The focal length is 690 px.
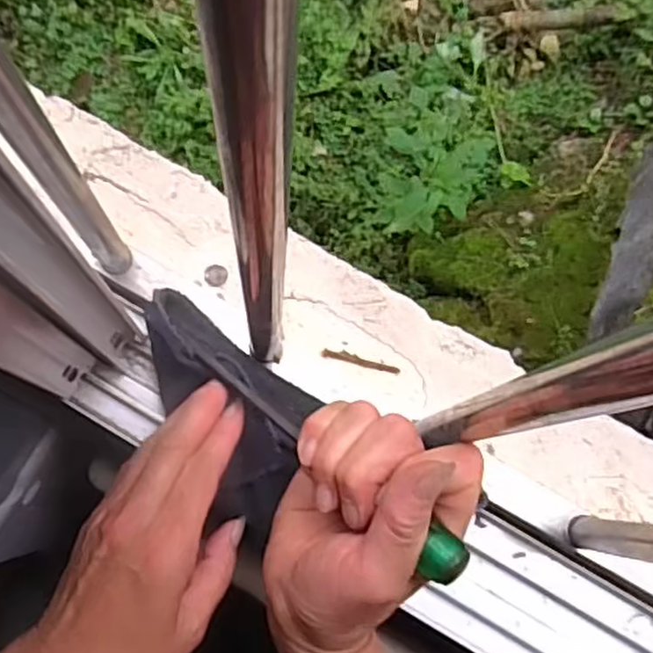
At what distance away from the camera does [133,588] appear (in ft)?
1.037

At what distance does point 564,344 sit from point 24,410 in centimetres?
200.4

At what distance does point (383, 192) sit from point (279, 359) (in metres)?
2.388

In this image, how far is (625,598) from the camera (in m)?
0.417

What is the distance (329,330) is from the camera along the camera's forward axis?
0.458m

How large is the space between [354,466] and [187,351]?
0.129m

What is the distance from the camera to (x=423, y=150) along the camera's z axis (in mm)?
2301

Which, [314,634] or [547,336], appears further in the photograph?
[547,336]

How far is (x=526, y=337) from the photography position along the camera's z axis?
2304 millimetres

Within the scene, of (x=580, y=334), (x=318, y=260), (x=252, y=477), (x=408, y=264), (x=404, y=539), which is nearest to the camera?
(x=404, y=539)

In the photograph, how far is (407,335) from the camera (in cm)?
46.1

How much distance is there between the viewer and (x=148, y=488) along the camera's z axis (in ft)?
1.124

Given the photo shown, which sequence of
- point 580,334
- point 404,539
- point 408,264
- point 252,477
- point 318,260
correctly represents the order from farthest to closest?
point 408,264 > point 580,334 > point 318,260 > point 252,477 > point 404,539

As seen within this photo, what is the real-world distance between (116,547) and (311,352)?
178mm

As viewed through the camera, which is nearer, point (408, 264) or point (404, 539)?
point (404, 539)

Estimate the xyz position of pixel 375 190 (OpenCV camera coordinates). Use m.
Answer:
(0.188, -0.532, 2.745)

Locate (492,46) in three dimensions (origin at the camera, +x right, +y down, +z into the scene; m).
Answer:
(0.604, -1.028, 2.617)

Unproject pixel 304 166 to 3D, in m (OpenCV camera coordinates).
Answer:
(-0.095, -0.658, 2.870)

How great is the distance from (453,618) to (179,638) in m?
0.160

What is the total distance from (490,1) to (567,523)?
264.7 cm

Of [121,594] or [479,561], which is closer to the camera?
[121,594]

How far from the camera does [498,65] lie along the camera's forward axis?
262.1cm

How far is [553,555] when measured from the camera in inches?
16.45
